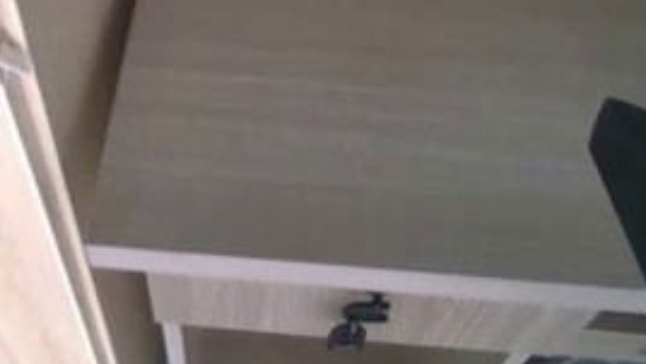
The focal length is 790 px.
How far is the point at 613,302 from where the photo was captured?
18.87 inches

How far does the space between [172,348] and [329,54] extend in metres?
0.290

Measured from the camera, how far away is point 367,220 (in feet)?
1.564

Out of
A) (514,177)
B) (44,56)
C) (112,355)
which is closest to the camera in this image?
(44,56)

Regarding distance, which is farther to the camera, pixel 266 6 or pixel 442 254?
pixel 266 6

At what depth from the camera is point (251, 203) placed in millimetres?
473

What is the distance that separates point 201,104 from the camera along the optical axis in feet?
1.662

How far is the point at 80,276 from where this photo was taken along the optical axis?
1.922 ft

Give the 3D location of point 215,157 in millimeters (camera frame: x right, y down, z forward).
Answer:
(-67, -14, 487)

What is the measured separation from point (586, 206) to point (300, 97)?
0.184 m

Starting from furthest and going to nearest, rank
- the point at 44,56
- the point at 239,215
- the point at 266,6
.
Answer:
the point at 266,6, the point at 239,215, the point at 44,56

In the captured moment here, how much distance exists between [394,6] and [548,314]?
0.233 m

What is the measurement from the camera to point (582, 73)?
564 mm

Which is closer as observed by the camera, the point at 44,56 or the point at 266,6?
the point at 44,56

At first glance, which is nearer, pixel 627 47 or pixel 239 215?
pixel 239 215

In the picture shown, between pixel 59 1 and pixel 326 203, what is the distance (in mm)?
194

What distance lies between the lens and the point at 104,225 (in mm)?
454

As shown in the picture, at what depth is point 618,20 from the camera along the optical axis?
1.958 ft

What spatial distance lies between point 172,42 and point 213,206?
132mm

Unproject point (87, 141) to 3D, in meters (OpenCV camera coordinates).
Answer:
(-0.161, -0.028, 0.531)

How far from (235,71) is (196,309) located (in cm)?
16.8

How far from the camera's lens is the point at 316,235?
1.532 feet

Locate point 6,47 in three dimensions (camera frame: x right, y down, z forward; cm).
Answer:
(-15.7, -6.7, 37.9)
